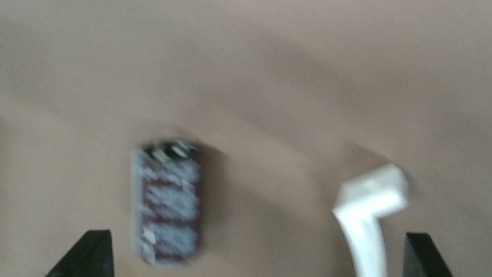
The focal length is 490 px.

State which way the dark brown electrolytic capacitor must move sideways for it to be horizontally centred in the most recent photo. Right.
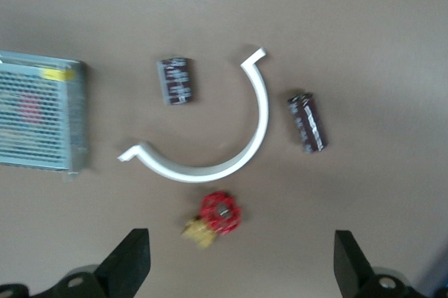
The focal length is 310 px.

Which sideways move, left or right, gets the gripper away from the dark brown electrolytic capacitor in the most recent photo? Left.
